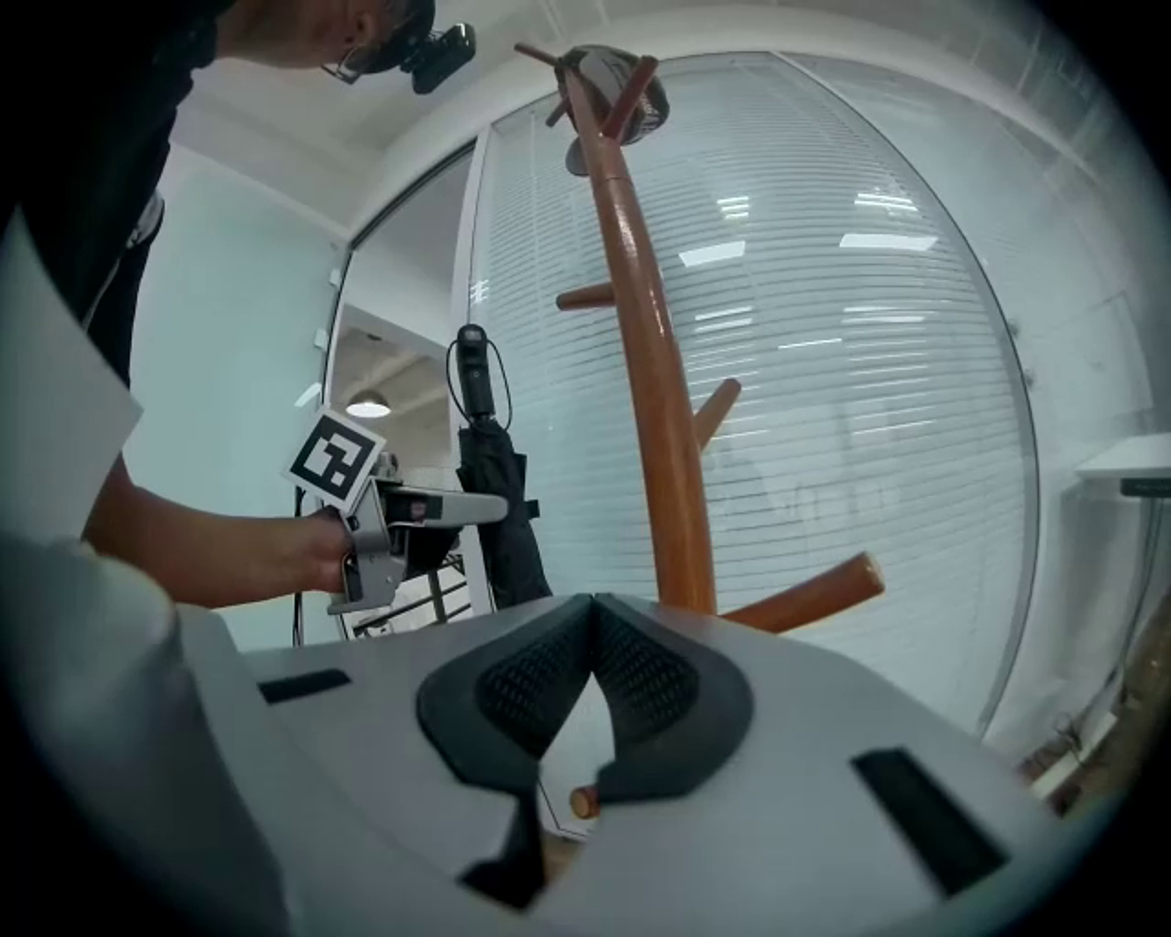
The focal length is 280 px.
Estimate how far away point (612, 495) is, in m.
0.41
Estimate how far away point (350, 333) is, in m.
2.36
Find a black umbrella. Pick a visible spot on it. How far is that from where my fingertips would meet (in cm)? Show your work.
Where the fingertips would meet: pixel (574, 592), depth: about 10.7 cm
Black umbrella: pixel (489, 463), depth: about 25.8 cm
Ahead = object depth - fingertip depth = 25.8 - 10.7 = 15.1 cm
Right of the fingertips: about -9.2 cm
Down from the fingertips: about -5.2 cm
Straight-line distance = sqrt(ahead^2 + right^2 + down^2) = sqrt(15.1^2 + (-9.2)^2 + (-5.2)^2) = 18.4 cm
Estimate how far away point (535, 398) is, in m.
0.46
